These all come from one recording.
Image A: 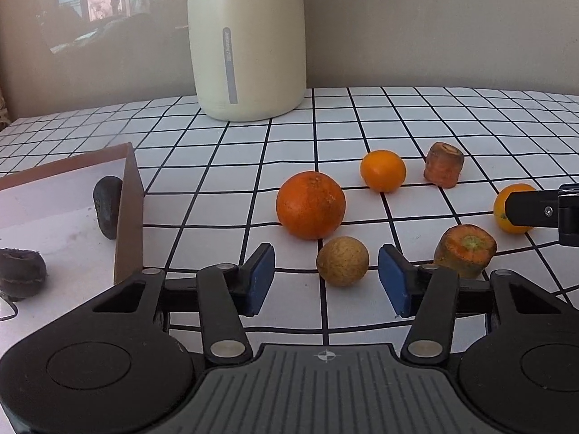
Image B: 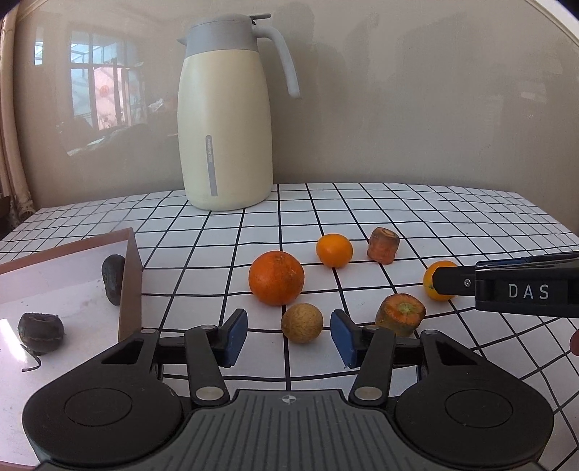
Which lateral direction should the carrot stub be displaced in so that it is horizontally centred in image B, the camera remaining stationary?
Left.
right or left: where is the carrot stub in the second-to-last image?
Right.
